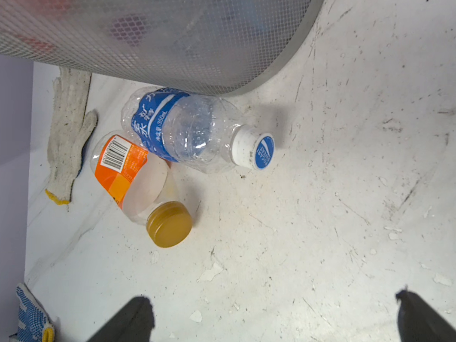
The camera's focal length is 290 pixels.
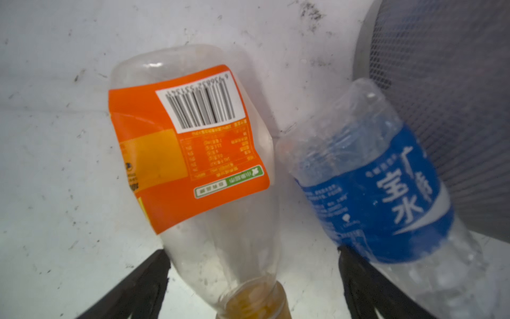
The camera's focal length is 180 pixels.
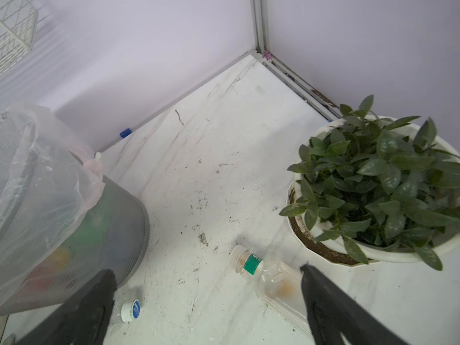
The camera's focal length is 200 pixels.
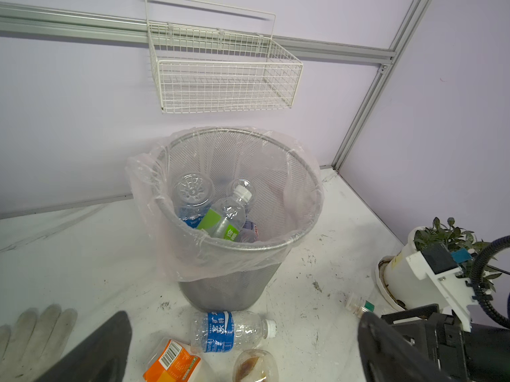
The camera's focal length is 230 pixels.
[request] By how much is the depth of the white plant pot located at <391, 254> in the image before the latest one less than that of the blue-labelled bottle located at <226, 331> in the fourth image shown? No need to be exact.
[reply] 21 centimeters
